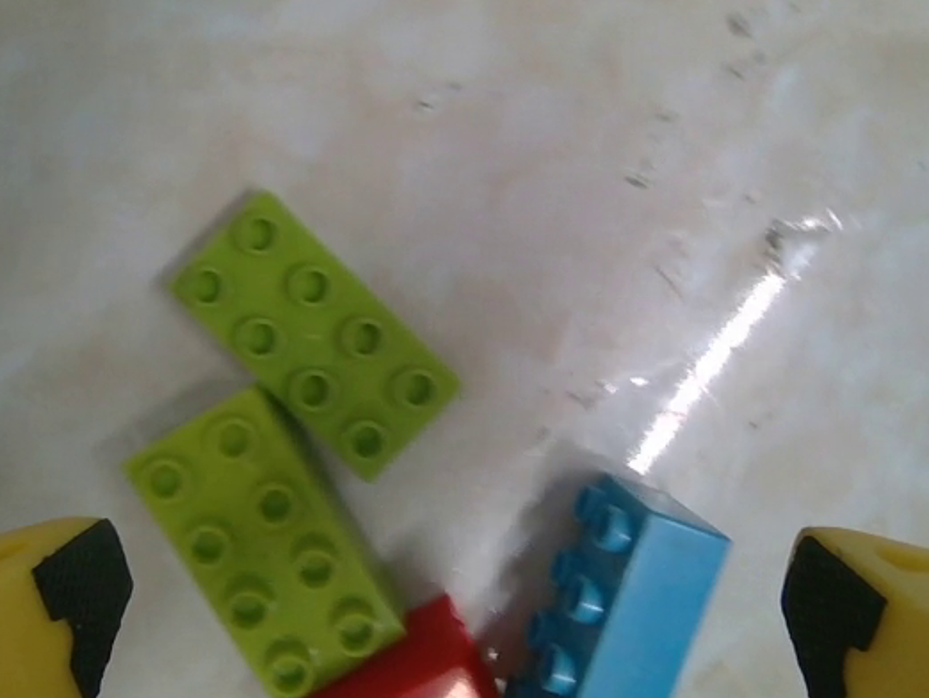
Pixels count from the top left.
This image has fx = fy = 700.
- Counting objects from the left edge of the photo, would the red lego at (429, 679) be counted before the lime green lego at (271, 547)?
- No
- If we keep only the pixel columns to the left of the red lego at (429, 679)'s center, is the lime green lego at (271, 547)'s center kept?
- Yes
